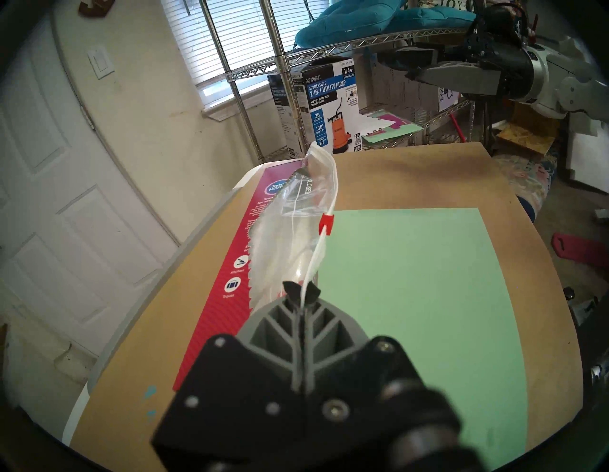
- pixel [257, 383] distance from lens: 61 mm.
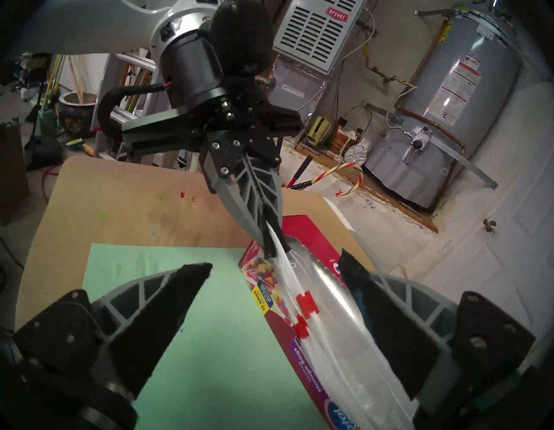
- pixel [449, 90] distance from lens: 1040 mm.
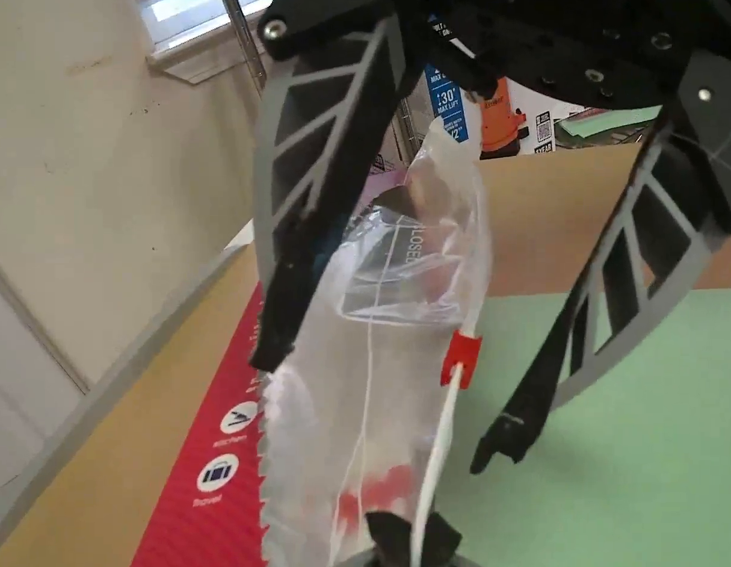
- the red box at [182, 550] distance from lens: 141 mm.
